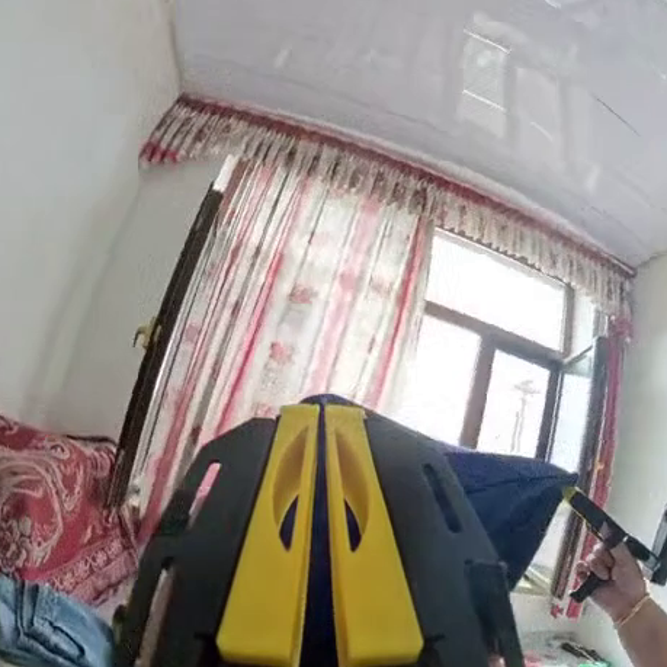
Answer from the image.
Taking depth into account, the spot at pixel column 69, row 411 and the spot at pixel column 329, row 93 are 2.3 meters apart.
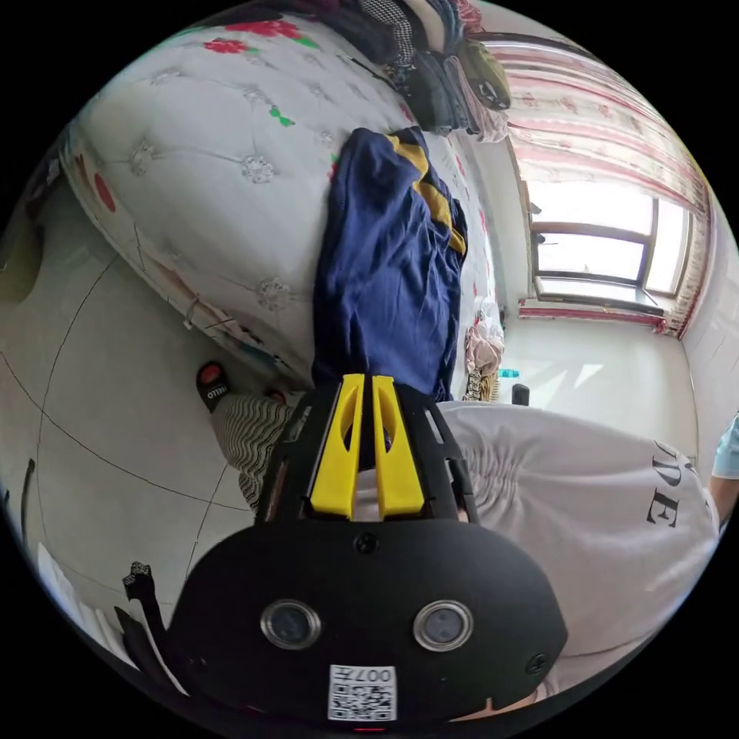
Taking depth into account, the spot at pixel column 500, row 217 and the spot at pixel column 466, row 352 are 1.8 meters apart.
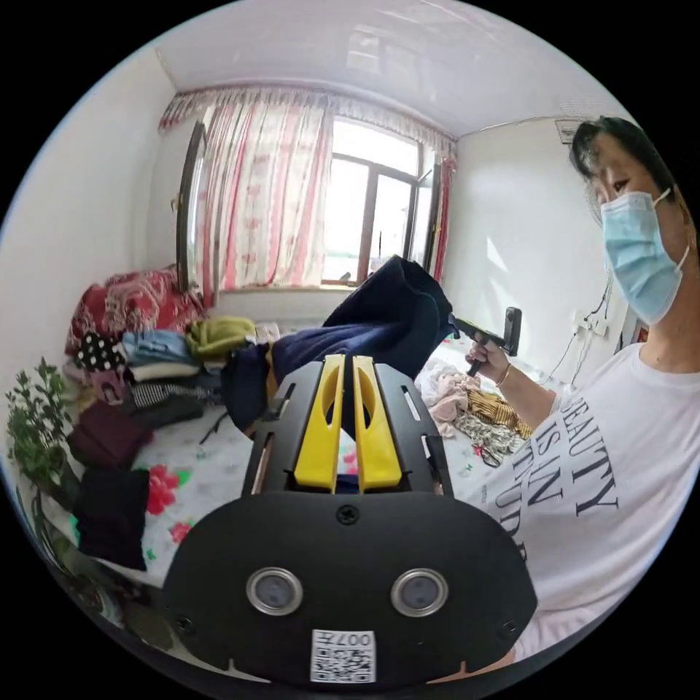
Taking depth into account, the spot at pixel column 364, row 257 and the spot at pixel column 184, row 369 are 2.2 meters apart.
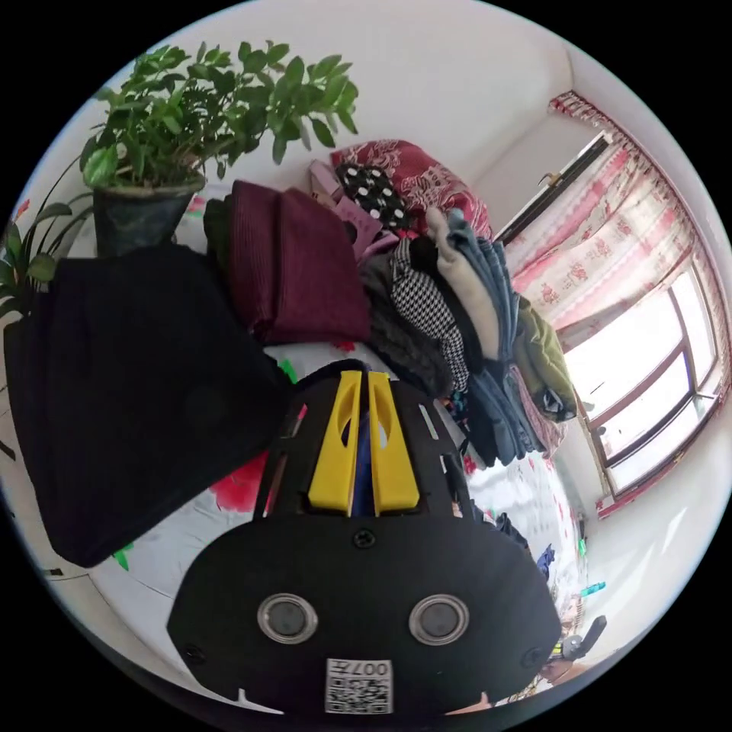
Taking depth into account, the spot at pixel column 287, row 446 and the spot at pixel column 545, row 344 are 0.6 meters apart.
